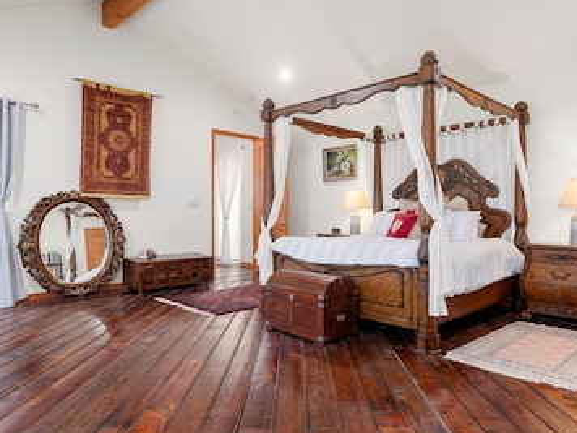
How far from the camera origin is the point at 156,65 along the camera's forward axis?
6100 mm

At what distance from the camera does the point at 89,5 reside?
18.0 feet

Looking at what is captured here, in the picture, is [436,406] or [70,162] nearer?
[436,406]

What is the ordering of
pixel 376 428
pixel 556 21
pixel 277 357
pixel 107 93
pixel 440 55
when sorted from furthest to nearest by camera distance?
pixel 107 93 → pixel 440 55 → pixel 556 21 → pixel 277 357 → pixel 376 428

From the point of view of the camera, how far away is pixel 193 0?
511 cm

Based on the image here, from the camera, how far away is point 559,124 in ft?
14.4

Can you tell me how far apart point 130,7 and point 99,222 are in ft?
8.71

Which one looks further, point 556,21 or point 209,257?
point 209,257

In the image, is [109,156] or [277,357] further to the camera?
[109,156]

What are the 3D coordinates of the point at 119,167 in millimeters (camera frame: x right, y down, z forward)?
(-2226, -644, 5703)

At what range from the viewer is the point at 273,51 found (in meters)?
5.61

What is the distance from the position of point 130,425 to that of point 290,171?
5.76 meters

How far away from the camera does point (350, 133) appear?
5.65 m

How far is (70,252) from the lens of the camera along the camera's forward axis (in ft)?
17.6

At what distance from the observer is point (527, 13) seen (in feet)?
12.7

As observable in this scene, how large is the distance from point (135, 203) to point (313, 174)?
9.20ft

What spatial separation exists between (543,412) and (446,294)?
1073mm

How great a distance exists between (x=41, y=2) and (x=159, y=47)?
1558 millimetres

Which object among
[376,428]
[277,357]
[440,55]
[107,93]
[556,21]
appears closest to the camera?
[376,428]

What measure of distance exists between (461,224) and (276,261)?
6.48ft

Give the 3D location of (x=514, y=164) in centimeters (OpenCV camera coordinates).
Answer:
(251, -58, 469)

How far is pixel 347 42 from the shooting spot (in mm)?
5054

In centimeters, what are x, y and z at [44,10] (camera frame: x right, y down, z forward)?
(-288, -244, 512)
